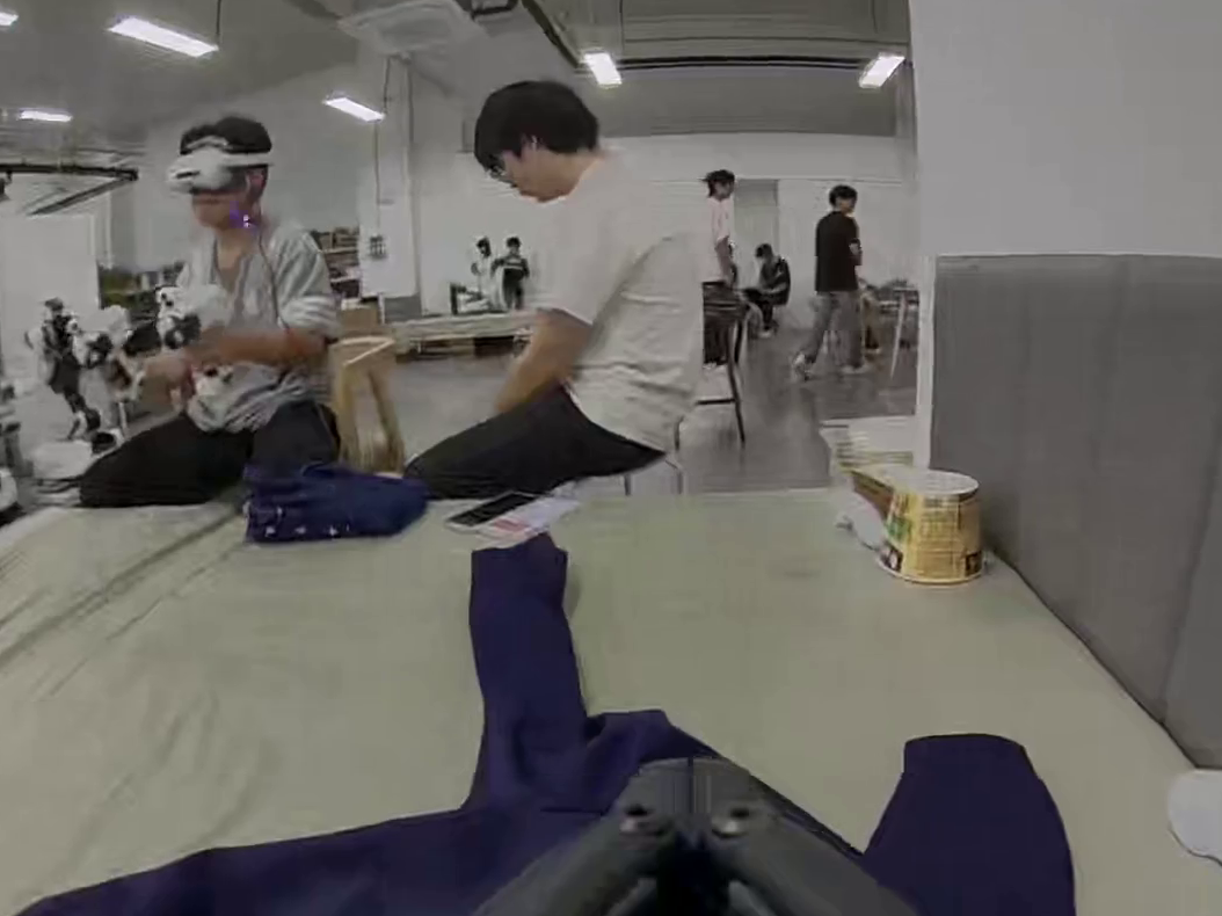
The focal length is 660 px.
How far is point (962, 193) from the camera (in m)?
1.10
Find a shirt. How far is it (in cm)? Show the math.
Pixel: (627, 271)
Edge pixels: (615, 434), (628, 177)
Apparent size = √((628 - 615)² + (434 - 177)²) = 257 px
Physical size ≈ 47.5 cm
Depth = focal length · physical size / apparent size = 660 · 47.5 / 257 = 122.0 cm
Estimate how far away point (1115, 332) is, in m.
0.51
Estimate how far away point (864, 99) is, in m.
7.71
